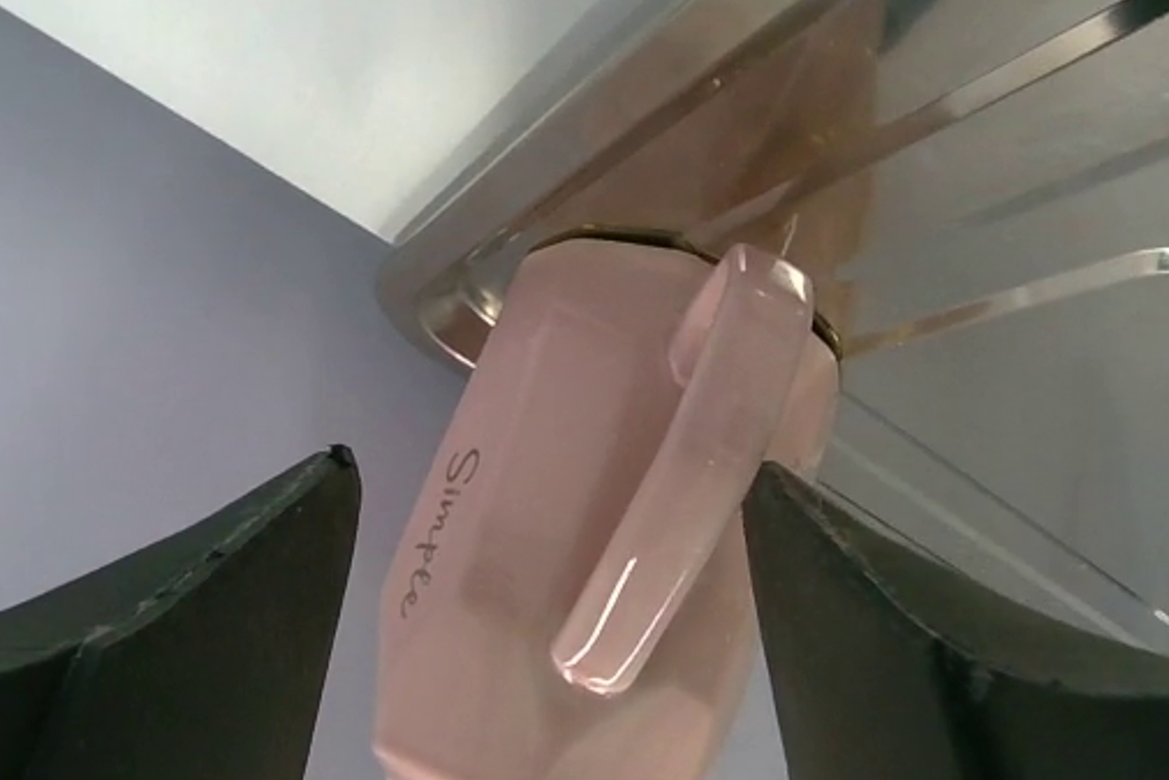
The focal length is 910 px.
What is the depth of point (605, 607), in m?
0.153
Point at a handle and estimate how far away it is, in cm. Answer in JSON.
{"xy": [737, 343], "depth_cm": 14.0}
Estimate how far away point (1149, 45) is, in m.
0.112
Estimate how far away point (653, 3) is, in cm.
13.2
